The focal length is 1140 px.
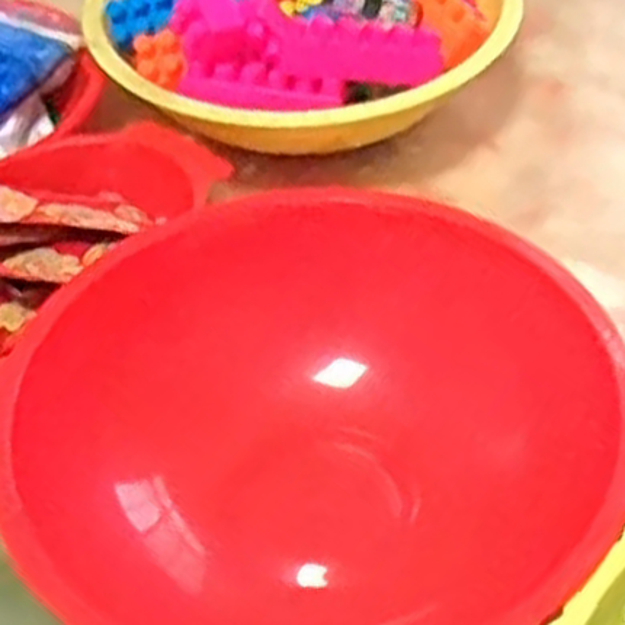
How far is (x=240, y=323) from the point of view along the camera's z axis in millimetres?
510

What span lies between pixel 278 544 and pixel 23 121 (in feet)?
1.053

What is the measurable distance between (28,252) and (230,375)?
0.124 meters

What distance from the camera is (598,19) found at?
2.516 feet

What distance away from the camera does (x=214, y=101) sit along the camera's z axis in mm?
651

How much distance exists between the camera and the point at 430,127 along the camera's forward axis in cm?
69.9

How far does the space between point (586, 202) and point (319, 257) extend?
0.208 meters

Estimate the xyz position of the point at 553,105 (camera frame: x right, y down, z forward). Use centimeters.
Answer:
(14.8, -12.6, 70.9)

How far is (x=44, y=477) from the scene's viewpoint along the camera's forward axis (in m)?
0.425

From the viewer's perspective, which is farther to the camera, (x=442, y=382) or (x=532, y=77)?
(x=532, y=77)

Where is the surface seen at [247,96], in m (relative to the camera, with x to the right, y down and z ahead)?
(-0.035, -0.118, 0.640)

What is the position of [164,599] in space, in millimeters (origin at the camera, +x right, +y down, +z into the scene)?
(-52, 101, 393)

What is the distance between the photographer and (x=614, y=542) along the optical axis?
1.301 ft

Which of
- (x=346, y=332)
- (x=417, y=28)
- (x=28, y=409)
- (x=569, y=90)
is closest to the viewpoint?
(x=28, y=409)

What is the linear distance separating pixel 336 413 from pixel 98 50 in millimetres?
279

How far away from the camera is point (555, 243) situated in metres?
0.618

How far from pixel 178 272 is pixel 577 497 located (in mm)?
200

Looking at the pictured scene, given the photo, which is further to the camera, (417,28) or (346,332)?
(417,28)

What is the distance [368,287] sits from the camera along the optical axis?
19.65 inches

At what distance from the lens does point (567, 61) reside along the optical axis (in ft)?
2.417

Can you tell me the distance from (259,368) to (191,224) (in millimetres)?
71

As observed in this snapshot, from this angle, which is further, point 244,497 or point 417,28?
point 417,28

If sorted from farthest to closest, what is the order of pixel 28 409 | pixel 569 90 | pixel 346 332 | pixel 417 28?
pixel 569 90 → pixel 417 28 → pixel 346 332 → pixel 28 409
